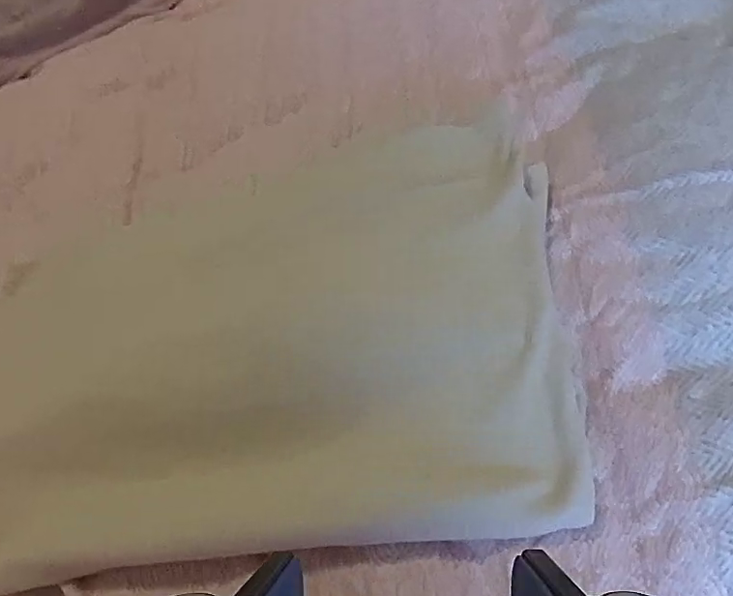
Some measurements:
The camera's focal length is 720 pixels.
camera to the surface at (77, 400) longer than camera to the surface at (580, 514)? Answer in JSON.
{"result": true}
In terms of distance from the camera, by what margin does the surface at (325, 106) exceed the surface at (430, 351)? Give it in m. Answer in JSON.
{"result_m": 0.173}
What distance is the surface at (719, 357) from the camera at? Give it in m. Answer in JSON.
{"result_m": 0.329}
what is distance of the surface at (141, 458) to the camera
Give it in m. Answer in JSON.
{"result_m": 0.384}
In this picture, how far from the camera is the surface at (635, 208)? Give it in m. Answer in JSON.
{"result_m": 0.391}
Between the surface at (77, 400) and the surface at (141, 458), what's the distance? Give it in m. Answer in JSON.
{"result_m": 0.059}
